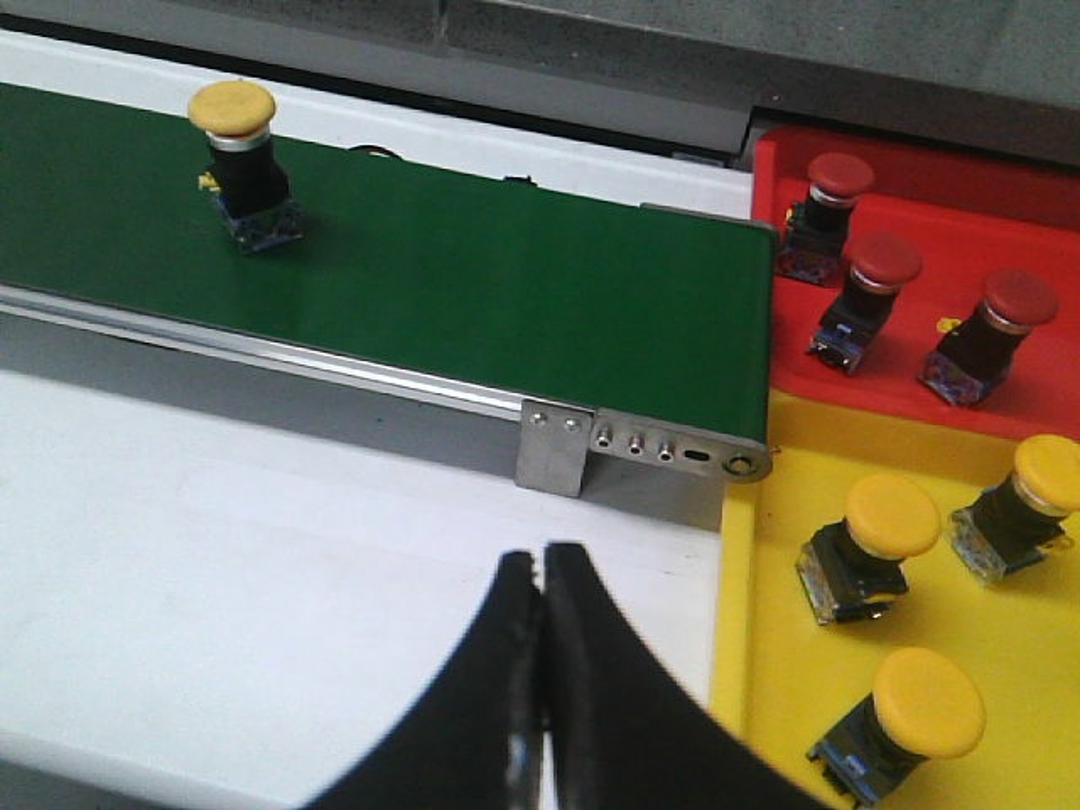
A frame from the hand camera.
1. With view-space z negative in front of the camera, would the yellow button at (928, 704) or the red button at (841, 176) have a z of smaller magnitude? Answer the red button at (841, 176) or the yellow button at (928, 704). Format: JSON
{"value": "the yellow button"}
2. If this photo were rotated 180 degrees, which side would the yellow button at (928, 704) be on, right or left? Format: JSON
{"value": "left"}
